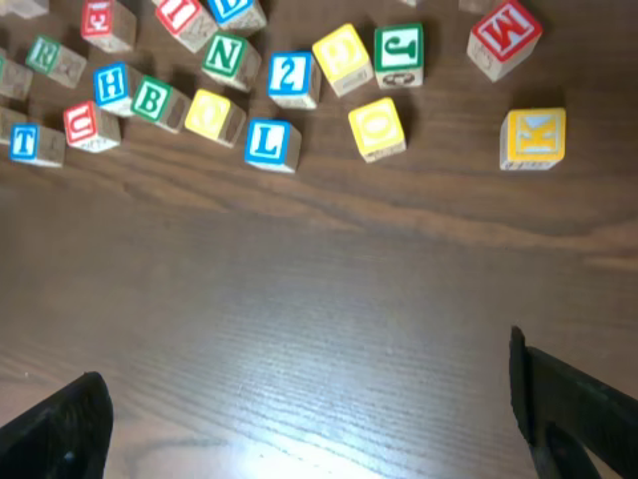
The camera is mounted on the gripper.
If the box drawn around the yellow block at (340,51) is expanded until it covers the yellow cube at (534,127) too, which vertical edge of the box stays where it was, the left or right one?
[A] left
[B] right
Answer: A
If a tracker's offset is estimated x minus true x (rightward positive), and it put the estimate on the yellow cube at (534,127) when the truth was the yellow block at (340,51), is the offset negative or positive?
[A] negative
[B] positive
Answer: B
